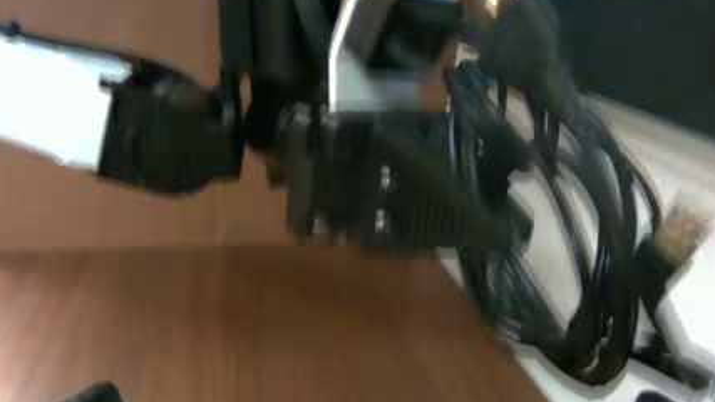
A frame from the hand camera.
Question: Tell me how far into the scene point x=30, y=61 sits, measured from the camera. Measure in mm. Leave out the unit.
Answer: 294

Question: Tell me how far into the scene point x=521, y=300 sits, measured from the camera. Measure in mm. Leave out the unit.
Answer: 212

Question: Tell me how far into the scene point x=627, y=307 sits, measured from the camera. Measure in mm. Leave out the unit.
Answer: 175

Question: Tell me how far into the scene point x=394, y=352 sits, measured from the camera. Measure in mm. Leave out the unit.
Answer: 803

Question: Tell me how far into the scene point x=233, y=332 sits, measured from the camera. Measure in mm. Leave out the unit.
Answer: 806

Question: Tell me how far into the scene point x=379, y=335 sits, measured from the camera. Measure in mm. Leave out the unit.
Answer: 834

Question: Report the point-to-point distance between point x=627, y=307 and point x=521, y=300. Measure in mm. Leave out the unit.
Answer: 45

